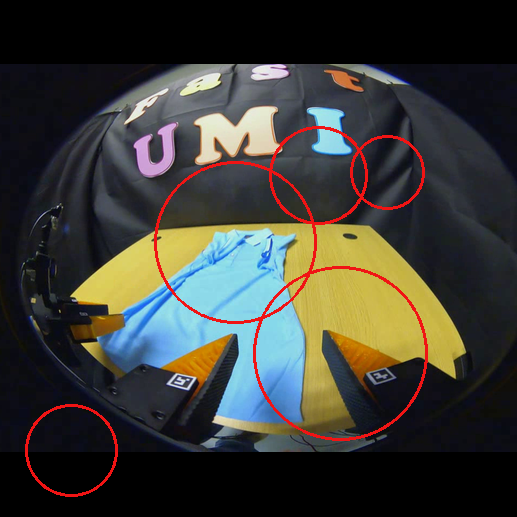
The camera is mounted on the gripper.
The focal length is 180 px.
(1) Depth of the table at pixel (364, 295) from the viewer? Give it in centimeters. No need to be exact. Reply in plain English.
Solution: The table at pixel (364, 295) appears at a camera distance of 30 cm.
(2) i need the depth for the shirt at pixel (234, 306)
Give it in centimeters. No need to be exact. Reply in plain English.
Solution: The range from the camera to the shirt at pixel (234, 306) is 33 cm.
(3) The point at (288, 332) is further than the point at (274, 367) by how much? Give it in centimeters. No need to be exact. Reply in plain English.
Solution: Depth-wise, the point at (288, 332) exceeds the point at (274, 367) by 5 cm.
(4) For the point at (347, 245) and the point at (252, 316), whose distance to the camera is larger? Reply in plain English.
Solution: From the camera's viewpoint, the farther of the point at (347, 245) and the point at (252, 316) is the point at (347, 245).
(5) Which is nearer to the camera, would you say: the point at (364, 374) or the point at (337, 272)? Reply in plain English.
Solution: The point at (364, 374) and the point at (337, 272) differ in depth, and the closer of them is the point at (364, 374).
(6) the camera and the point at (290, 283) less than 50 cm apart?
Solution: yep
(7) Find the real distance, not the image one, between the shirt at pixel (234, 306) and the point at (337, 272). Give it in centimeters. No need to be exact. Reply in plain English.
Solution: The estimated distance from the point at (337, 272) to the shirt at pixel (234, 306) is 25 cm.
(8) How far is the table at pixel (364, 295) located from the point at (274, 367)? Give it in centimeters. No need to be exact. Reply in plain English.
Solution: The table at pixel (364, 295) and the point at (274, 367) are 24 cm apart.
